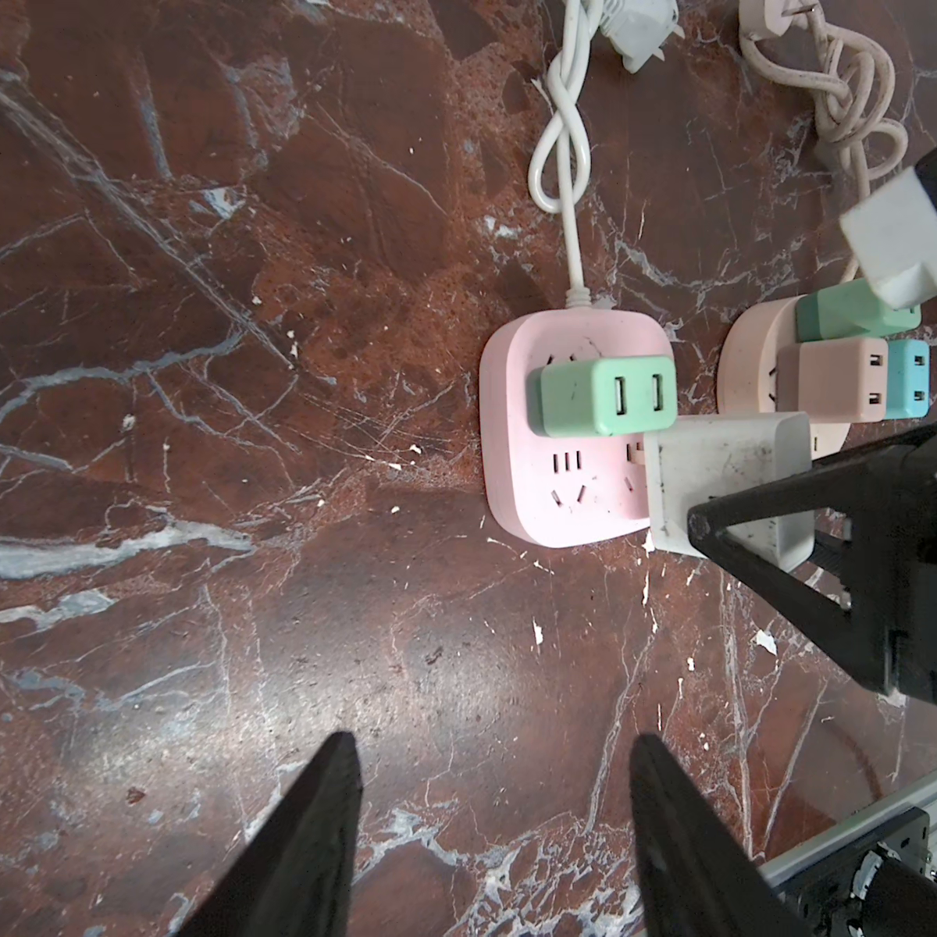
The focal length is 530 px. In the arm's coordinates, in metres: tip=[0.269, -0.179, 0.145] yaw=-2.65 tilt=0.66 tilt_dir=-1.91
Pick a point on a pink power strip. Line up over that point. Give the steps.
Pink power strip: at (564, 489)
Going straight down, the gripper lands at: (325, 590)
Offset right in the image ≈ 0.095 m
Offset up in the image ≈ 0.037 m
Image right, in the arm's axes = (cos(yaw), sin(yaw)) = (cos(-2.65), sin(-2.65)) = (-0.882, -0.472)
Image up, in the arm's axes = (-sin(yaw), cos(yaw)) = (0.472, -0.882)
Move = offset right × image right + offset up × image up = 0.095 × (-0.882, -0.472) + 0.037 × (0.472, -0.882) = (-0.066, -0.077) m
Goal = tip + move = (0.269, -0.179) + (-0.066, -0.077) = (0.203, -0.256) m
Length of the move = √((-0.066)² + (-0.077)²) = 0.101 m
Lined up before the move (within 0.02 m)? 0.101 ≥ 0.02, so no
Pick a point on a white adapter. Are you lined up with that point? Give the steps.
White adapter: at (710, 457)
Going straight down, the gripper lands at: (325, 590)
Offset right in the image ≈ 0.131 m
Offset up in the image ≈ 0.050 m
Image right, in the arm's axes = (cos(yaw), sin(yaw)) = (cos(-2.65), sin(-2.65)) = (-0.882, -0.472)
Image up, in the arm's axes = (-sin(yaw), cos(yaw)) = (0.472, -0.882)
Move = offset right × image right + offset up × image up = 0.131 × (-0.882, -0.472) + 0.050 × (0.472, -0.882) = (-0.092, -0.106) m
Goal = tip + move = (0.269, -0.179) + (-0.092, -0.106) = (0.177, -0.285) m
Length of the move = √((-0.092)² + (-0.106)²) = 0.140 m
Lined up (within 0.02 m)? 0.140 ≥ 0.02, so no
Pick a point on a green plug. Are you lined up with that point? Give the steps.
Green plug: at (606, 395)
Going straight down, the gripper lands at: (325, 590)
Offset right in the image ≈ 0.079 m
Offset up in the image ≈ 0.071 m
Image right, in the arm's axes = (cos(yaw), sin(yaw)) = (cos(-2.65), sin(-2.65)) = (-0.882, -0.472)
Image up, in the arm's axes = (-sin(yaw), cos(yaw)) = (0.472, -0.882)
Move = offset right × image right + offset up × image up = 0.079 × (-0.882, -0.472) + 0.071 × (0.472, -0.882) = (-0.036, -0.100) m
Goal = tip + move = (0.269, -0.179) + (-0.036, -0.100) = (0.233, -0.279) m
Length of the move = √((-0.036)² + (-0.100)²) = 0.106 m
Lined up (within 0.02 m)? 0.106 ≥ 0.02, so no
